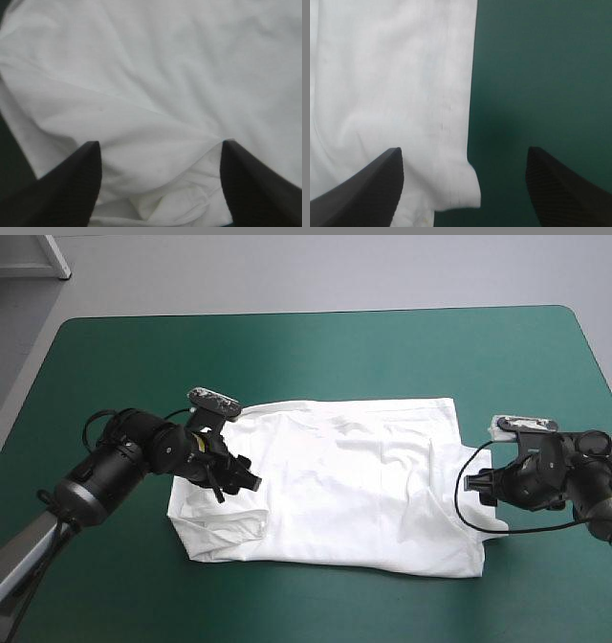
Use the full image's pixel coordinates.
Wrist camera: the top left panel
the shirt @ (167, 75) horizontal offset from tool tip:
Right 6 mm.
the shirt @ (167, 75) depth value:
238 mm.
